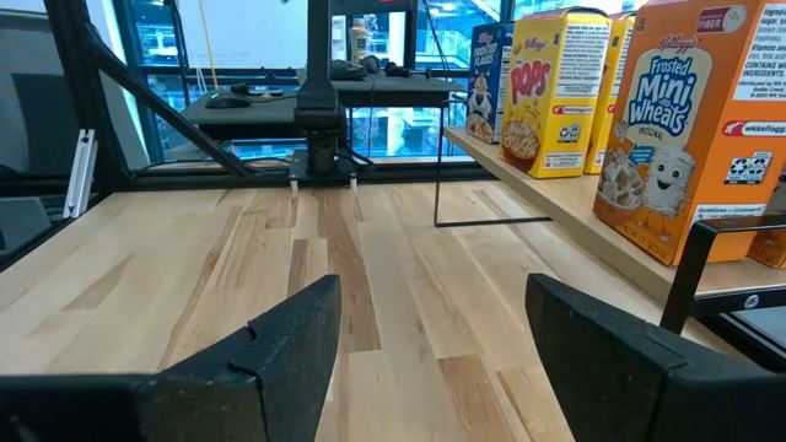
> Can you tell me the distance from the gripper's fingers to the blue box seen at 493,36?
(1) 217mm
(2) 399mm
2
> Is the robot's tool lined up with the yellow box seen at 560,37, allowing 50mm of error?
(1) No
(2) Yes
1
> I want to know the distance between the gripper fingertips and the orange box seen at 696,145.
(1) 74mm
(2) 152mm
2
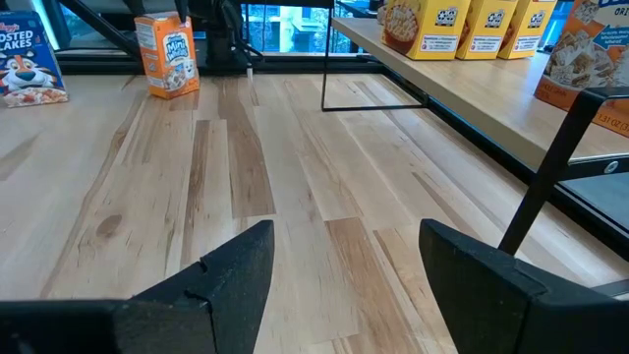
> Can you tell me the distance from the gripper's fingers to the yellow box seen at 423,21?
(1) 233mm
(2) 108mm
1
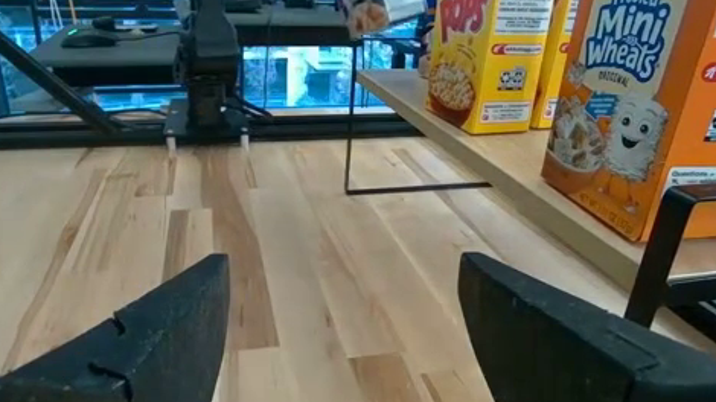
> Can you tell me the distance from the gripper's fingers to the orange box seen at 671,90?
(1) 152mm
(2) 83mm
(3) 279mm
(4) 513mm
1
